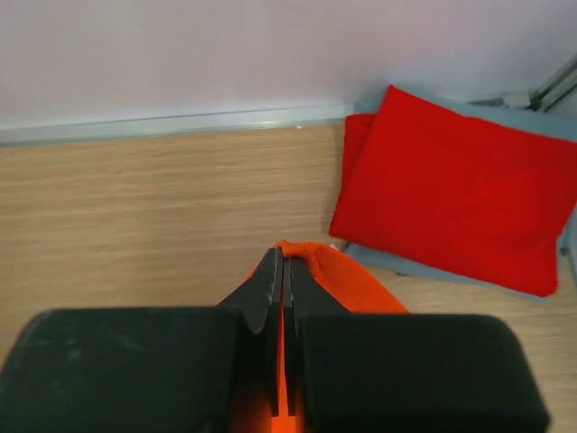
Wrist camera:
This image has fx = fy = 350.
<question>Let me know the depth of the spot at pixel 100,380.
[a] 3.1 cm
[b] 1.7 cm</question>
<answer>a</answer>
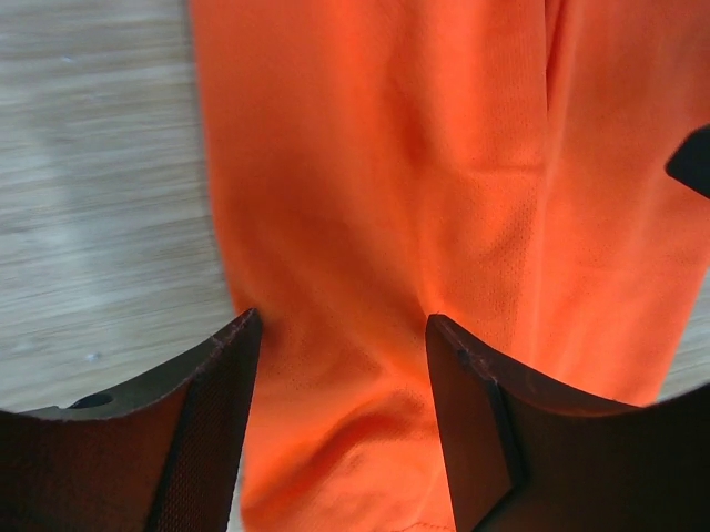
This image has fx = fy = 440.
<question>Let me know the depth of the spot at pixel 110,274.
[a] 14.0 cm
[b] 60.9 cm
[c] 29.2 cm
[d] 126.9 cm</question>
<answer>a</answer>
